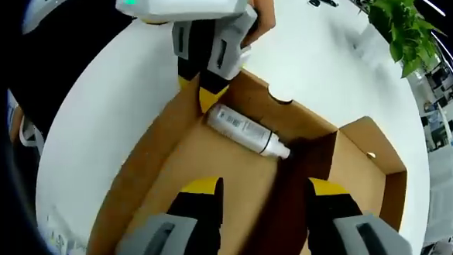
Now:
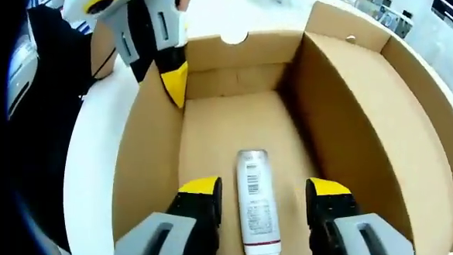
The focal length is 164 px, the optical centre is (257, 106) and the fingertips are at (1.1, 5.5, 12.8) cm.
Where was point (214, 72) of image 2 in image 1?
[248, 100]
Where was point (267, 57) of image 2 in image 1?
[294, 124]
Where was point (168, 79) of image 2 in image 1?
[203, 94]
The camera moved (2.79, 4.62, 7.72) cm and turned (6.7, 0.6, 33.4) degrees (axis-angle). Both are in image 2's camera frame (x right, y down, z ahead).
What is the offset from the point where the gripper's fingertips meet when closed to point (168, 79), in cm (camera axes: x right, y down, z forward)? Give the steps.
Same point in image 1: (203, 94)
Lens distortion: too large to triangulate
Depth ≈ 13.9 cm
Right of the camera ≈ -8.5 cm
Down from the camera ≈ -2.6 cm
Offset = (right, down, depth) - fingertips = (-8.5, -2.6, 13.9) - (1.1, 5.5, 12.8) = (-9.6, -8.1, 1.1) cm
Would the fingertips close on that exact spot? no
